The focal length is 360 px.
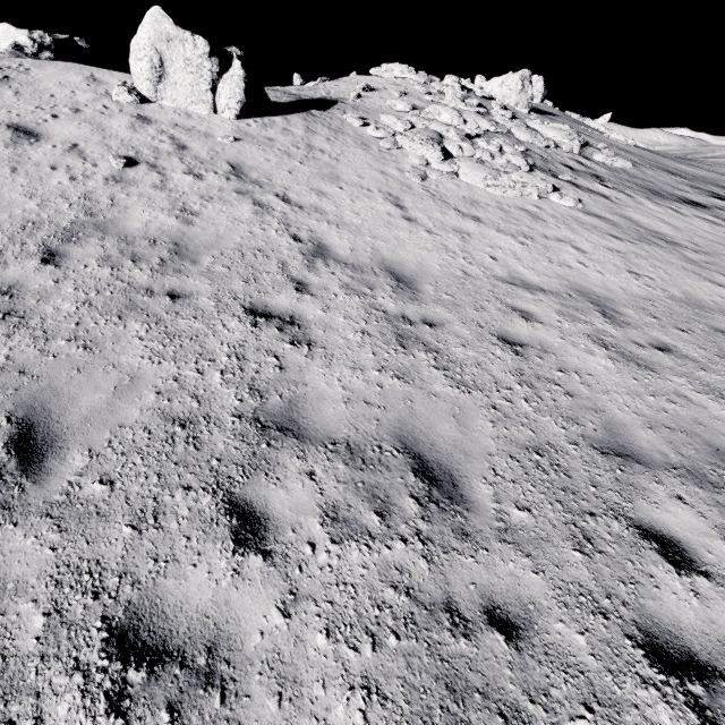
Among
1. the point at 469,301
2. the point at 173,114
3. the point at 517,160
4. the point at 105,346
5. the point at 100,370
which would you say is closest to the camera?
the point at 100,370

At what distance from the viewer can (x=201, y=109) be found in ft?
39.8

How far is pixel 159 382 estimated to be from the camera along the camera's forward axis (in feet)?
14.6

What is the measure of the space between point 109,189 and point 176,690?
30.3 feet

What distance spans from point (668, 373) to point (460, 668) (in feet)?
18.7

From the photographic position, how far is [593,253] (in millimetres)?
9125

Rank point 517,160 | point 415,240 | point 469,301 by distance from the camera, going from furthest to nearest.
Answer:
point 517,160, point 415,240, point 469,301

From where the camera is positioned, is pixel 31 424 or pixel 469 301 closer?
pixel 31 424

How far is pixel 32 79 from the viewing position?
11.8 meters

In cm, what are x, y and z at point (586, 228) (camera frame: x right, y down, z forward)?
(632, -379, 1024)

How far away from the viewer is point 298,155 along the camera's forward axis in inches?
432

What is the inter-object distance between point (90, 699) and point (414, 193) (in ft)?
36.4

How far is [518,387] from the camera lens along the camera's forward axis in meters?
5.20

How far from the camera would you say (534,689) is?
8.71 ft

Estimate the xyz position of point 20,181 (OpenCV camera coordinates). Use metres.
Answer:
(-7.27, -3.85, 7.72)

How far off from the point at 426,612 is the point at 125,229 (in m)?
7.99

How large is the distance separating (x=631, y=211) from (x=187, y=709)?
16.2 m

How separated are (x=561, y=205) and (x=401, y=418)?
35.1 ft

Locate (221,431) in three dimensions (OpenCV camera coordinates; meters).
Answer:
(-1.57, 0.76, 4.04)

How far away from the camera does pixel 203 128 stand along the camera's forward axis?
11.4 m

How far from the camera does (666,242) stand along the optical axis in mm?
10539

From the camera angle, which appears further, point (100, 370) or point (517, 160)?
point (517, 160)
